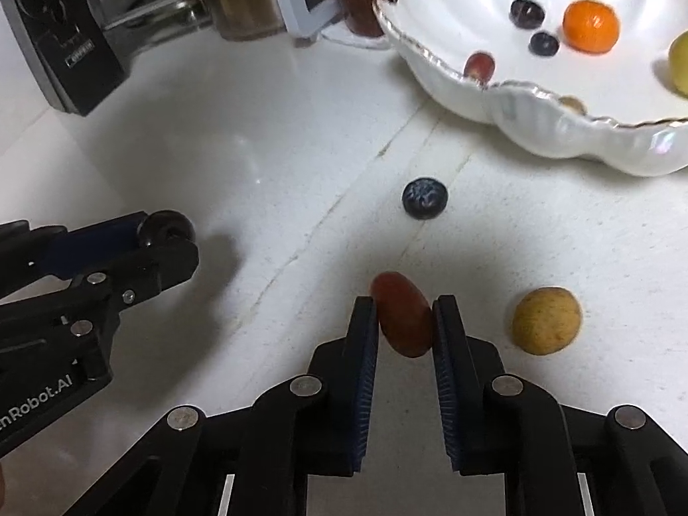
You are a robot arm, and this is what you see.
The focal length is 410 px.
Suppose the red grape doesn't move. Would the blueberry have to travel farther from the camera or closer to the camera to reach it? closer
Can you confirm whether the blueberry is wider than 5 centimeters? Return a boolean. False
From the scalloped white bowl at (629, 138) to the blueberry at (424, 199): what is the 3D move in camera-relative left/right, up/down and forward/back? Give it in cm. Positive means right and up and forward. (-7.9, -2.4, 5.2)
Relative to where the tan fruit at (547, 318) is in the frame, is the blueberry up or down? up
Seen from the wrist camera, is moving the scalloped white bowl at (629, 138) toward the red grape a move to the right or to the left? left
